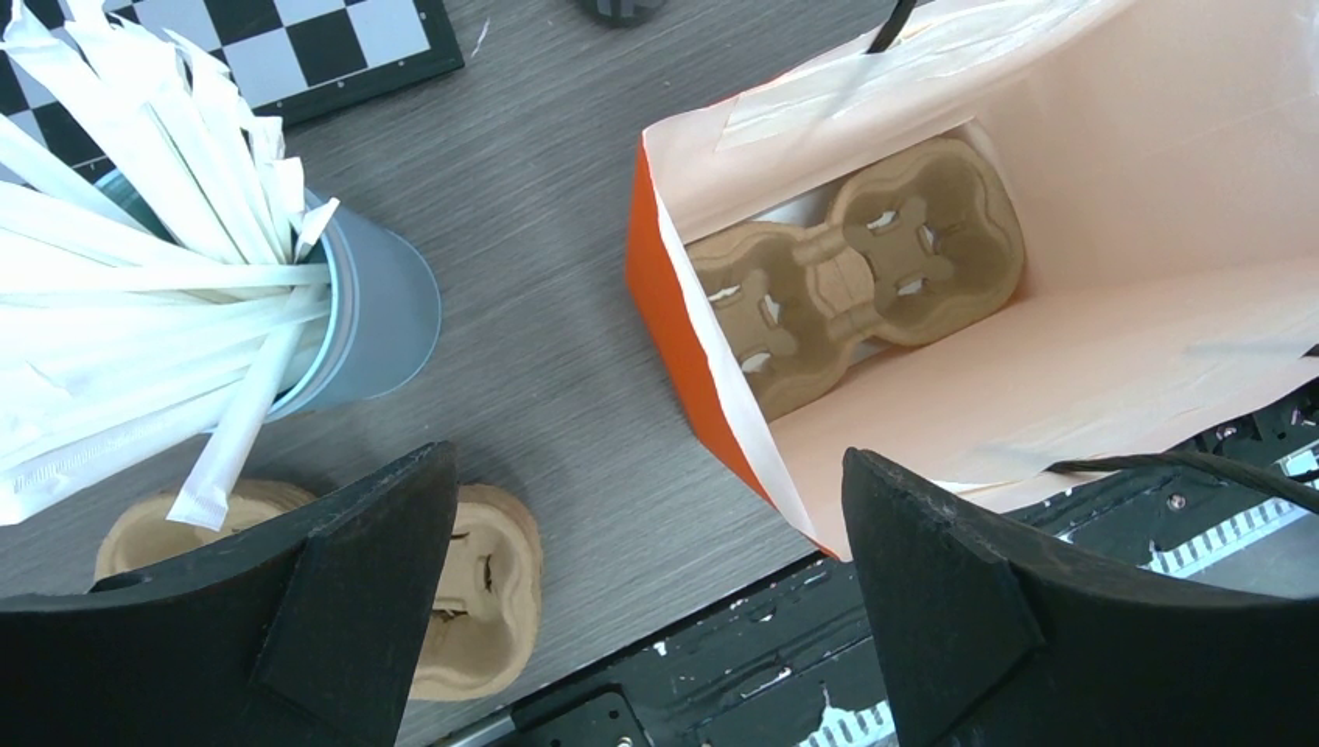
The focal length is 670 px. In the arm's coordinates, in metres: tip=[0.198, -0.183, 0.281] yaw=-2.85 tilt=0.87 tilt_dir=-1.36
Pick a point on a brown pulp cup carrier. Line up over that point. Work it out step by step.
Brown pulp cup carrier: pixel (895, 273)
Going straight down, the gripper lands at: (614, 405)
Offset right in the image ~ 0.174 m
Offset up in the image ~ 0.082 m
Image right, in the arm's axes = (cos(yaw), sin(yaw)) = (cos(-2.85), sin(-2.85)) = (-0.958, -0.287)
Image up, in the arm's axes = (-sin(yaw), cos(yaw)) = (0.287, -0.958)
Move = offset right * image right + offset up * image up = 0.174 * (-0.958, -0.287) + 0.082 * (0.287, -0.958) = (-0.143, -0.128) m
New position = tip + move = (0.198, -0.183) + (-0.143, -0.128) = (0.055, -0.311) m
Length of the move = sqrt((-0.143)**2 + (-0.128)**2) = 0.192 m
Lined up before moving (within 0.02 m)? 0.192 >= 0.02, so no
